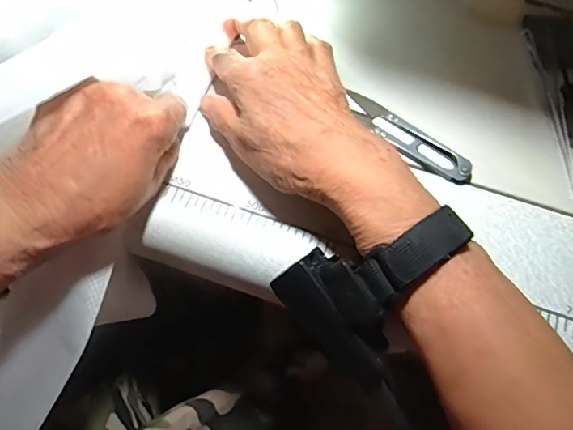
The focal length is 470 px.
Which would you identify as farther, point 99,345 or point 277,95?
point 99,345

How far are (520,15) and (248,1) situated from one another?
20.5 cm

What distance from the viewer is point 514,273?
281mm

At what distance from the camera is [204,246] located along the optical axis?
0.948 feet

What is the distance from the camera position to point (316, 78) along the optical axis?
0.952ft

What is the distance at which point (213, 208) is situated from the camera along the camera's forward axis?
0.963ft

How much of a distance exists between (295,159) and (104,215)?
0.338 ft

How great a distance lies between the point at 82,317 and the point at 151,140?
0.372 feet

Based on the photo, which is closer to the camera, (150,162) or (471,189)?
(150,162)

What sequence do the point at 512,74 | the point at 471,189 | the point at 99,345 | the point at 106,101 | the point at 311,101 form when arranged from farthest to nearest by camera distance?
1. the point at 99,345
2. the point at 512,74
3. the point at 471,189
4. the point at 311,101
5. the point at 106,101

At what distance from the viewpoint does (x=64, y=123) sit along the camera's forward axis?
0.238 metres

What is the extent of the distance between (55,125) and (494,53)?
0.987 feet

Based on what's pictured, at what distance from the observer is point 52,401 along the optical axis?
268 mm

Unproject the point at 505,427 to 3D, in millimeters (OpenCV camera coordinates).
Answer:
(97, 94, 207)

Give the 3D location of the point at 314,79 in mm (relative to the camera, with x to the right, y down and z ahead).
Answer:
(17, -82, 287)

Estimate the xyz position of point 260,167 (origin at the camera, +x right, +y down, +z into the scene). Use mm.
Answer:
(-15, -27, 267)

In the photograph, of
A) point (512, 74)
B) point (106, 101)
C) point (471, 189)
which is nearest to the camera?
point (106, 101)

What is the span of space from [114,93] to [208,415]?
1.034 ft

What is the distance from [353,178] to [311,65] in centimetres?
9.6

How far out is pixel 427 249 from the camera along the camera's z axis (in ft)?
0.728

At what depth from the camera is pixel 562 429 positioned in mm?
198

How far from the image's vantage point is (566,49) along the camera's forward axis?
1.144 feet

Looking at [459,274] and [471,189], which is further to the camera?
[471,189]
